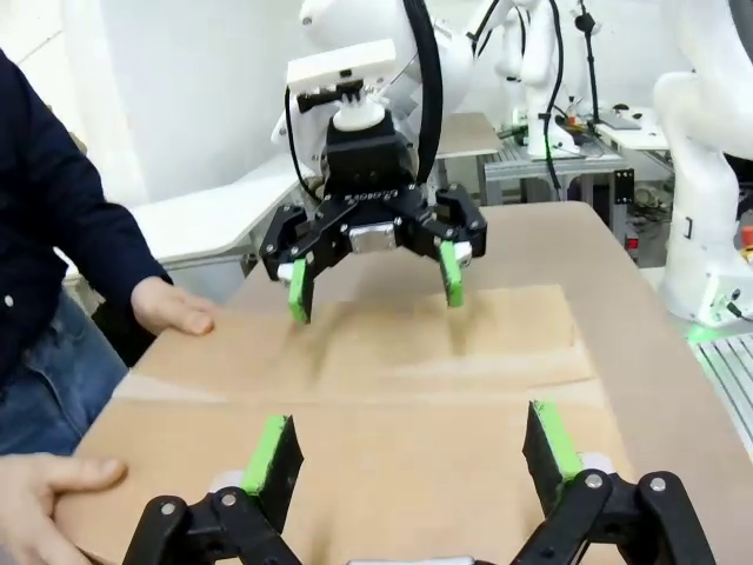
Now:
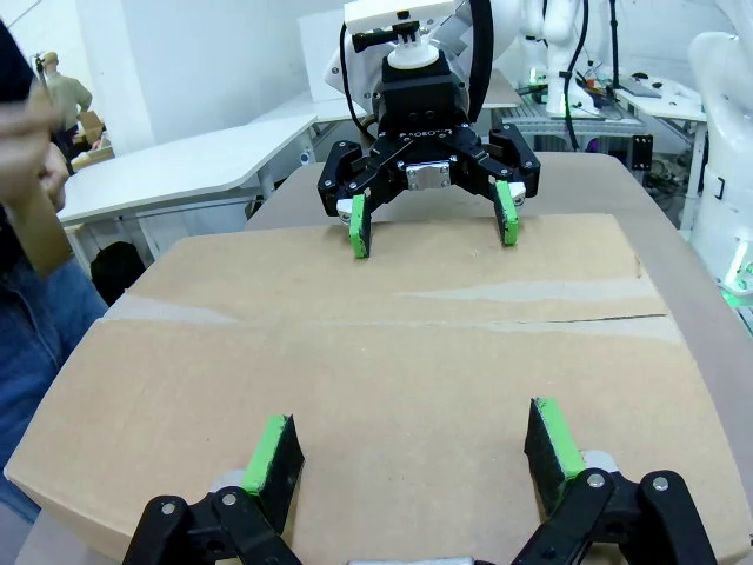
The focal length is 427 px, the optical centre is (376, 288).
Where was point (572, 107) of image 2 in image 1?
[552, 148]
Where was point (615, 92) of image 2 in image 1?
[596, 127]
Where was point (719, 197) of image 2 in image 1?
[688, 236]
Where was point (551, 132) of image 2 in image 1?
[533, 174]
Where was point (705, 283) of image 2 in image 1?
[667, 327]
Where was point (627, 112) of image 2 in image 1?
[609, 147]
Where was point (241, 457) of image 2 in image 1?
hidden
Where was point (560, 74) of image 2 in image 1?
[539, 116]
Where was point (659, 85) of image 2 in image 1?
[639, 116]
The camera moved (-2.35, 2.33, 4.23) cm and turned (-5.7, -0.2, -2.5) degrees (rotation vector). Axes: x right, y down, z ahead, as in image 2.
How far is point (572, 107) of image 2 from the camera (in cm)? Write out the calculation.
In image 1: (552, 148)
Lens distortion: too large to triangulate
Estimated depth: about 141.7 cm
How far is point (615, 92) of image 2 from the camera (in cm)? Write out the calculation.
In image 1: (596, 127)
Lens distortion: too large to triangulate
Estimated depth: about 159.4 cm
